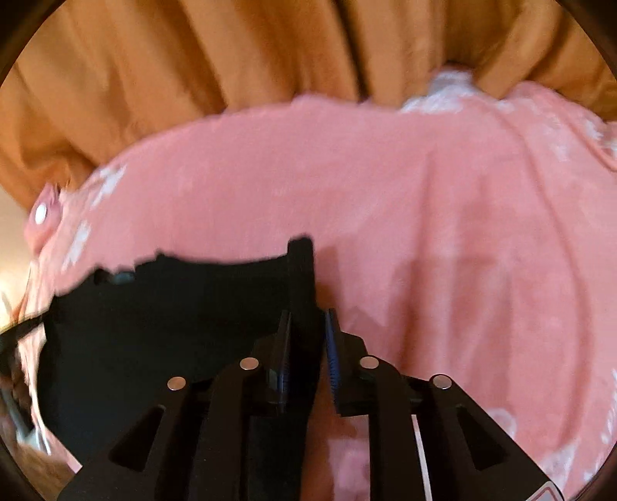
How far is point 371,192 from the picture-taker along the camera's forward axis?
20.1 cm

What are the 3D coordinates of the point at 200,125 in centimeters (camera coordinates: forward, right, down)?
(31.1, -16.6, -21.1)

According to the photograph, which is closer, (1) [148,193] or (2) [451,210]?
(2) [451,210]

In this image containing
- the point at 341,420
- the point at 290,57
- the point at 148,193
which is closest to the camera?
the point at 341,420

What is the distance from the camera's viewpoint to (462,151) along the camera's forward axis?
0.640ft

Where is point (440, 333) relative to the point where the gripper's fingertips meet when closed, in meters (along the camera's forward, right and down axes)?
(0.007, 0.089, 0.014)

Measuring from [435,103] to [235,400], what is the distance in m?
0.360

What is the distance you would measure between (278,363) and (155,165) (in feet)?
1.257

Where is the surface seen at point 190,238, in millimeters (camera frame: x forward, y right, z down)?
(226, -118, -21)

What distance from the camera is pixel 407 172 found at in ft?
0.662

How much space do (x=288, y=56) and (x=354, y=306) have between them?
0.965 ft

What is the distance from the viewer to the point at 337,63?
0.206m

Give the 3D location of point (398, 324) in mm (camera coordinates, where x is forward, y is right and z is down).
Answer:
(149, 63, 45)

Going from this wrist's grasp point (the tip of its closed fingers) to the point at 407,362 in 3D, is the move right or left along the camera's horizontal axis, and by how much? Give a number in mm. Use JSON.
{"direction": "right", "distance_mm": 66}

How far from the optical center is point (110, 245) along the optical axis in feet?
0.861

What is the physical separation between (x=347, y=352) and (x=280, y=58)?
1.036 feet

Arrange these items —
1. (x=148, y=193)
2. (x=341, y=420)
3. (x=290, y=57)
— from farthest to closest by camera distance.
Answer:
(x=148, y=193) → (x=290, y=57) → (x=341, y=420)

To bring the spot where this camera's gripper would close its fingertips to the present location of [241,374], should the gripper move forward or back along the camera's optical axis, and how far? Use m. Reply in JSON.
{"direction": "back", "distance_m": 0.059}

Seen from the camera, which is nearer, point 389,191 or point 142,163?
point 389,191

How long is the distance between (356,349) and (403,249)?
10.8cm

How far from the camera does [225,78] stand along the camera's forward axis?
0.763ft

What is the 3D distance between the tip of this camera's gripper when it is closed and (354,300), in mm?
48

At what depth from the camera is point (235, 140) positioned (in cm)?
28.2

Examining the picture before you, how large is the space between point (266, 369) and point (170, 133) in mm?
405

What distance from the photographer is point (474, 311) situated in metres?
0.134

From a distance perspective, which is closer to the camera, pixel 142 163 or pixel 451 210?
pixel 451 210

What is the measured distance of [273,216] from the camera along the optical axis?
0.698 feet
